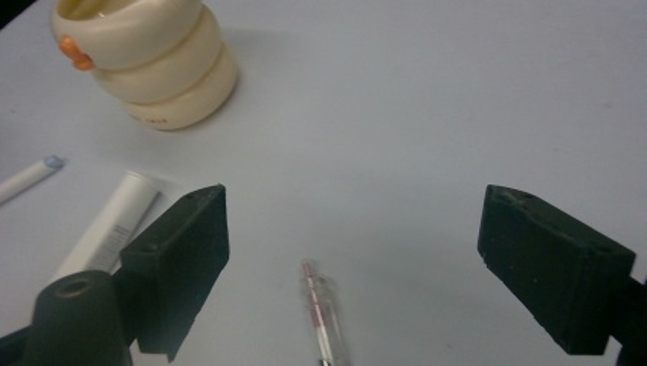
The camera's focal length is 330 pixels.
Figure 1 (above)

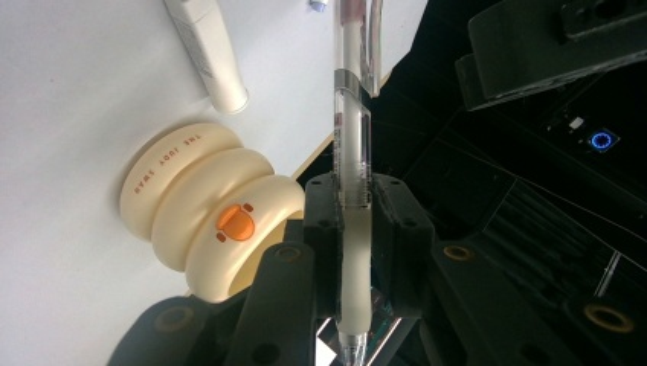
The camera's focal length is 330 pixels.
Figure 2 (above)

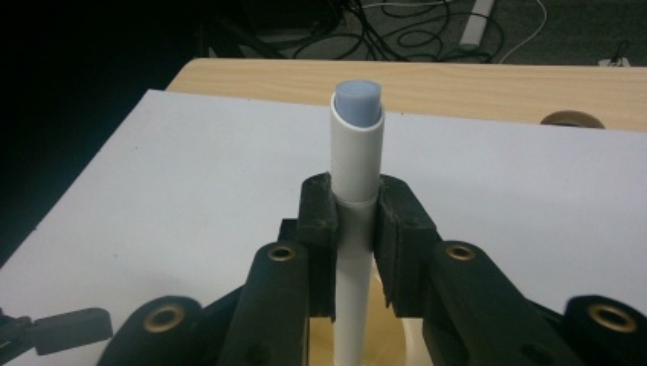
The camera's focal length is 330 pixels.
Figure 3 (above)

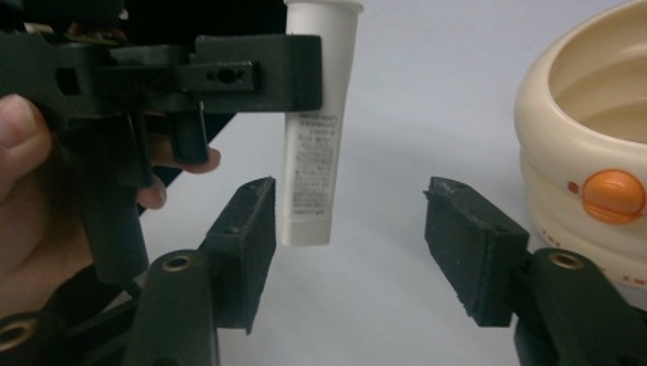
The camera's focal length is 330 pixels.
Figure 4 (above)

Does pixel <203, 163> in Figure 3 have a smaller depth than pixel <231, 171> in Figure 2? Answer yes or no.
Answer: No
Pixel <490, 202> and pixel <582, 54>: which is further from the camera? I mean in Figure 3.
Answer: Pixel <582, 54>
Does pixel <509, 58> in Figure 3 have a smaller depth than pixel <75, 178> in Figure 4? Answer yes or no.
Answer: No
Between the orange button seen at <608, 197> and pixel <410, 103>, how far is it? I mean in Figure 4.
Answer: 0.220 metres
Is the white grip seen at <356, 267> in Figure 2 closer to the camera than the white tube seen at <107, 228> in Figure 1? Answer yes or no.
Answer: Yes
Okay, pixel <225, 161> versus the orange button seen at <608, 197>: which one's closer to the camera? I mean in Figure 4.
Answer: The orange button seen at <608, 197>
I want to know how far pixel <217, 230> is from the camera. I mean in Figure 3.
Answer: 0.327 metres
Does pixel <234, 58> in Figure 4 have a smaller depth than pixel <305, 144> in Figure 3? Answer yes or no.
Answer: Yes
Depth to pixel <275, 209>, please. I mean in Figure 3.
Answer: 0.319 metres
